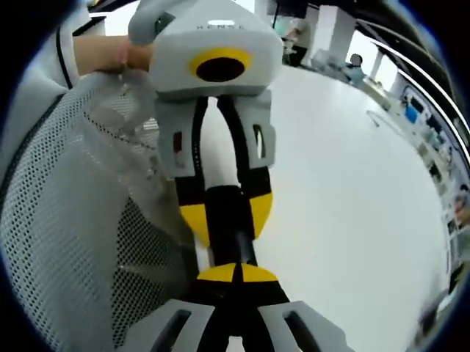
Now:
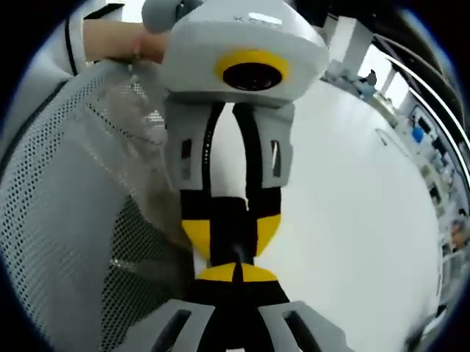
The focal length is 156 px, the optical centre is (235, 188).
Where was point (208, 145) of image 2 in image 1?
[197, 136]
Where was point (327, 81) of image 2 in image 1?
[315, 70]
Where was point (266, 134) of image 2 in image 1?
[248, 120]
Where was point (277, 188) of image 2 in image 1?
[265, 168]
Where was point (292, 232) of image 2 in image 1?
[288, 215]
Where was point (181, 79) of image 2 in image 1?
[165, 82]
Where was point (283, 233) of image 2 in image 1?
[279, 217]
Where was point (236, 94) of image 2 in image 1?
[214, 87]
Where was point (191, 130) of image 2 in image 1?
[180, 124]
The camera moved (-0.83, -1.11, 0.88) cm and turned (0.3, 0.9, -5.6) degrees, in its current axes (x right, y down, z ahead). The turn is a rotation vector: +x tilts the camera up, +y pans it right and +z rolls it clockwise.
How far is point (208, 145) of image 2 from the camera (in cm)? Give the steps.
Same point in image 1: (197, 136)
Lens distortion: small
Without the rotation = (197, 136) rotated by (-0.3, -0.9, 5.6) degrees = (200, 133)
Shift in y = 133 - 145 = -12 px
Pixels from centre = 133 - 188 = -55 px
Depth = (focal length * move down - pixels from centre * move ahead) / shift = (156 * (-1.11) - (-55) * 0.88) / (-12) = (-173.16 - (-48.4)) / (-12) = -124.76 / (-12) = 10.4 cm
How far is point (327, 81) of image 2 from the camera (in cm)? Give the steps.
Same point in image 1: (315, 70)
Lens distortion: too large to triangulate
Depth by eye: about 160.1 cm
